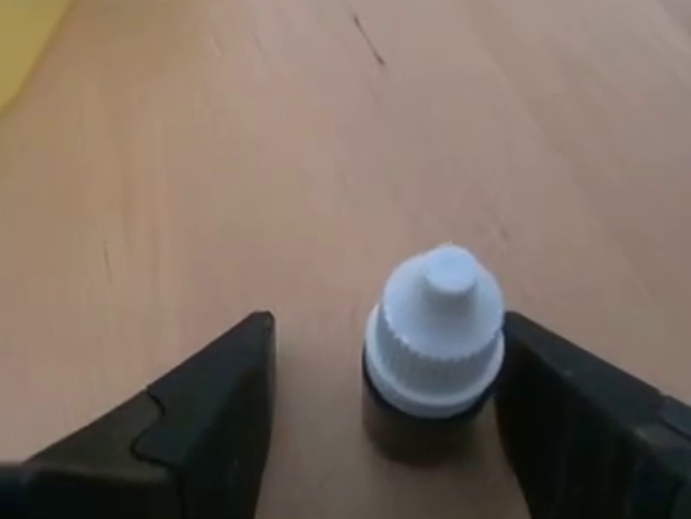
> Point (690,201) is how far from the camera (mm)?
102 mm from the camera.
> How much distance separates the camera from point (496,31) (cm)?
12.3 cm from the camera.
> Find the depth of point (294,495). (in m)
0.082 m or so.
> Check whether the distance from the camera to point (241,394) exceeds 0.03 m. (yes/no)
Yes.
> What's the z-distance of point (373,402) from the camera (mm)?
87 mm from the camera.
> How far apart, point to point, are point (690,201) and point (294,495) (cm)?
Straight line: 7.8 cm.
